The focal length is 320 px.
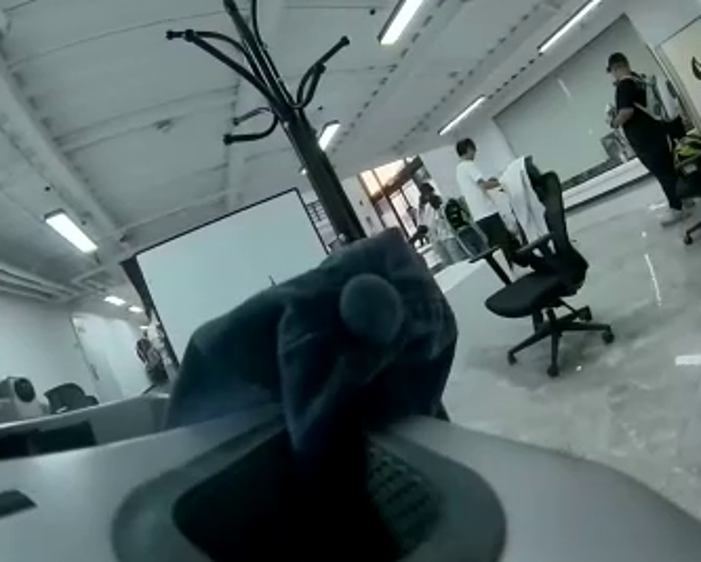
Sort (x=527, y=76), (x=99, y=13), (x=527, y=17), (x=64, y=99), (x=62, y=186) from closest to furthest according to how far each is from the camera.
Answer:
(x=99, y=13)
(x=64, y=99)
(x=62, y=186)
(x=527, y=17)
(x=527, y=76)

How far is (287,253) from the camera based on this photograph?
82.73 inches

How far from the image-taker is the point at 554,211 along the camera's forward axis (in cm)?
171.8

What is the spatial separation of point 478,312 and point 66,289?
512.8 cm

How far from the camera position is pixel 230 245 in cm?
199.0

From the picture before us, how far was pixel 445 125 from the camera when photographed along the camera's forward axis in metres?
4.632

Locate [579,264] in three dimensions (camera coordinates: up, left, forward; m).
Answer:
(0.071, -1.349, 1.693)

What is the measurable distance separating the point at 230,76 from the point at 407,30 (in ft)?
6.222

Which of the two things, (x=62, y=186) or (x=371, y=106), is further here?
(x=371, y=106)

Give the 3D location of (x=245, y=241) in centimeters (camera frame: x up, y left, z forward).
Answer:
(26.1, 69.8, 202.2)

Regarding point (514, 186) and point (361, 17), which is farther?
point (361, 17)

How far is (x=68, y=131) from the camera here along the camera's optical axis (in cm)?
175.3

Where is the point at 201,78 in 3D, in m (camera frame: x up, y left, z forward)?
(1.640, 1.194, 2.099)

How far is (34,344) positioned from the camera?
295.3 cm

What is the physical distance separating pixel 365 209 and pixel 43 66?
4038 mm

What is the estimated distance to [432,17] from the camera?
261.0 centimetres

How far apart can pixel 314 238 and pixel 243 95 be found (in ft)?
5.074

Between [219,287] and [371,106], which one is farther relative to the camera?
[371,106]

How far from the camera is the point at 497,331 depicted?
253.9 cm

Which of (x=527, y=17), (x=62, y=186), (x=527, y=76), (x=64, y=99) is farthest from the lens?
(x=527, y=76)

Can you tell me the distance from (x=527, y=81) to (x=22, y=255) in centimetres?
755.4

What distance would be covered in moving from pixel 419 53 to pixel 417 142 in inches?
67.04

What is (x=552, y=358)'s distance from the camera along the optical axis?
1.700 metres
